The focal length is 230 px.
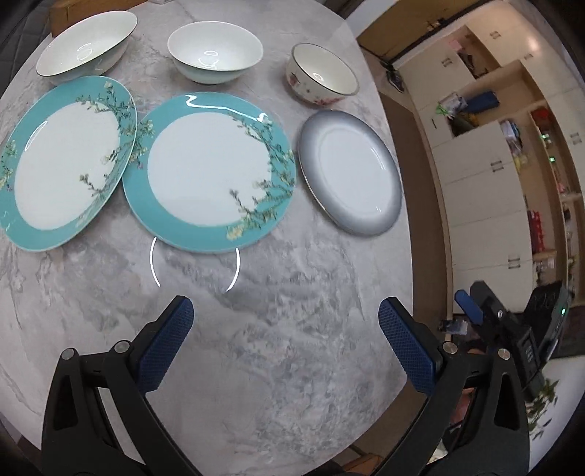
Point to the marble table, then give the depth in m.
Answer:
[285, 351], 0.203 m

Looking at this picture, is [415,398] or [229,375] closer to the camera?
[229,375]

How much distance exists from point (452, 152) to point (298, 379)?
2.83m

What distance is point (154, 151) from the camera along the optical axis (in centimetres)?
17.3

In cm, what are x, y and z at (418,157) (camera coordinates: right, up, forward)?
(144.0, 84.2, 204.7)

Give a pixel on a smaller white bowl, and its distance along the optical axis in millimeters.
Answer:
(213, 49), 216 millimeters

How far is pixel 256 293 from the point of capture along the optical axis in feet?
0.66

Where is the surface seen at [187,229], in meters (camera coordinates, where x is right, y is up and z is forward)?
(-0.083, 0.005, 0.180)

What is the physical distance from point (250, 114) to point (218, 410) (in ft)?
1.01

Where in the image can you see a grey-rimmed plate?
[351, 175]

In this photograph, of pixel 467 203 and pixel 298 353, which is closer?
pixel 298 353

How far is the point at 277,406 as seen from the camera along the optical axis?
0.19 metres

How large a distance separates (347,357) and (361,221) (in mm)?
169

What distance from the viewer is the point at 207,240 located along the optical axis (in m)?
0.18

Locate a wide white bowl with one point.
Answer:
(86, 41)

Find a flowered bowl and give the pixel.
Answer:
(322, 73)

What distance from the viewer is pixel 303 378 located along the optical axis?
20.6 centimetres

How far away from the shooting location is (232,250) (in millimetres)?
192

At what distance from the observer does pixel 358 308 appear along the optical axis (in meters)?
0.25

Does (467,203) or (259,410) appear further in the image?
(467,203)

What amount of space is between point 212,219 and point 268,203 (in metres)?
0.06

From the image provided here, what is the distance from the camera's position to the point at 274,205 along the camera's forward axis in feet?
0.71
